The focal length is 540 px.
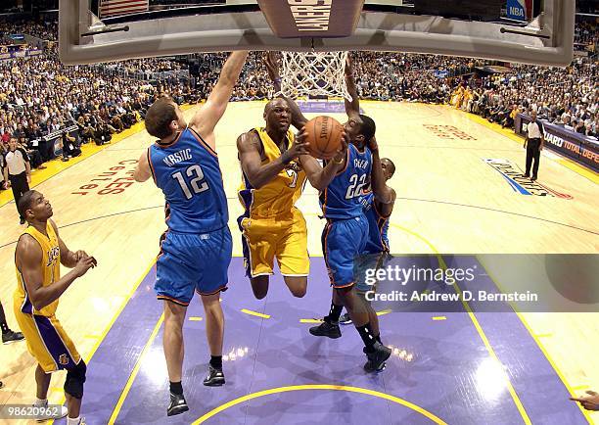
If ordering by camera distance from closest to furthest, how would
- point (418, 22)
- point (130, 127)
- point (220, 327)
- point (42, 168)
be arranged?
point (418, 22)
point (220, 327)
point (42, 168)
point (130, 127)

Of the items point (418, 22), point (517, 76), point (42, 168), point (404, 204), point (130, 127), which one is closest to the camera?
point (418, 22)

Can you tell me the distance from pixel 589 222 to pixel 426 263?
146 inches

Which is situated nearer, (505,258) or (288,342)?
(288,342)

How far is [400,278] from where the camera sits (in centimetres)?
682

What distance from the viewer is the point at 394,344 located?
5262mm

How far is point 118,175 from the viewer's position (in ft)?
40.2

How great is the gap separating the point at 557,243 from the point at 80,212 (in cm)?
780

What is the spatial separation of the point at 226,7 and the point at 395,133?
15021mm

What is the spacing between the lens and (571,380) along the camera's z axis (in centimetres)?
475

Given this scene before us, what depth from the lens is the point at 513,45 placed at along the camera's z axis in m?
2.53

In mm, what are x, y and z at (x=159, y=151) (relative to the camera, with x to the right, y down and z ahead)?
(-950, -414, 3680)

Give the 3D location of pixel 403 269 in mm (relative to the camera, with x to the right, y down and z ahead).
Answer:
(1349, 741, 7035)

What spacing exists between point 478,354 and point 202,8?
396 centimetres

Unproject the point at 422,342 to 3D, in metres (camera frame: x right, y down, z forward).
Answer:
(1.19, 1.26, 5.29)

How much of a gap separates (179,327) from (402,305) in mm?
2921

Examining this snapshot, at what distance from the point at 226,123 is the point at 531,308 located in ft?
46.7

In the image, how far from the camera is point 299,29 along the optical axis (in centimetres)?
251

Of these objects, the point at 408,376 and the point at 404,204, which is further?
the point at 404,204

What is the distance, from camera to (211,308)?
4176mm

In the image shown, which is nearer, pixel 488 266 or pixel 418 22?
pixel 418 22

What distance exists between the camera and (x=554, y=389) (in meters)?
4.61

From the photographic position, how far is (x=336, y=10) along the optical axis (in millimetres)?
2291
